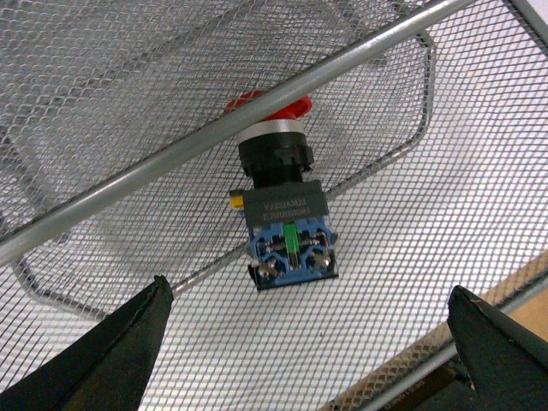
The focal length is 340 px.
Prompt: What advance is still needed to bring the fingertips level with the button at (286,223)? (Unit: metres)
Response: 0.040 m.

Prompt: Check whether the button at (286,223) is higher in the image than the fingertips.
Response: Yes.

